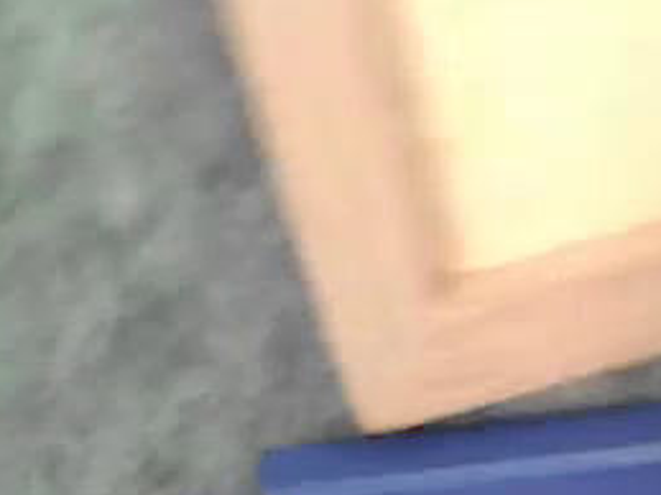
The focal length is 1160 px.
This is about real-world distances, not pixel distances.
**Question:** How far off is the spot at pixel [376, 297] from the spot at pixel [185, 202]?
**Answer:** 2 centimetres.

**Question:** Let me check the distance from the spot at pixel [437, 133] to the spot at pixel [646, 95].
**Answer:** 2 centimetres.

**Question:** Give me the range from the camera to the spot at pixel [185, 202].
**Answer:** 11 centimetres.

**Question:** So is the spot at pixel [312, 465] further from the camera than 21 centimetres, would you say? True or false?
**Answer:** False.

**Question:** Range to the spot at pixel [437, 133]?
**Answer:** 11 centimetres.

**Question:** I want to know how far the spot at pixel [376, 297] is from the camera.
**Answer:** 11 centimetres.

